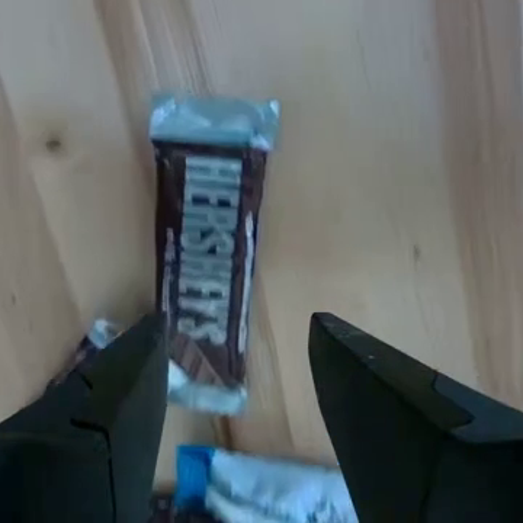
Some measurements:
In the approach direction, what's the distance between the fingertips and the dark brown candy at (208, 249) in cm? Just the number.
Answer:
2.0
how to center the jaws on the dark brown candy at (208, 249)? left or right, up or down, how much
Give it in cm. Just the number. Positive means right and up.
Answer:
[-1.0, 1.5]
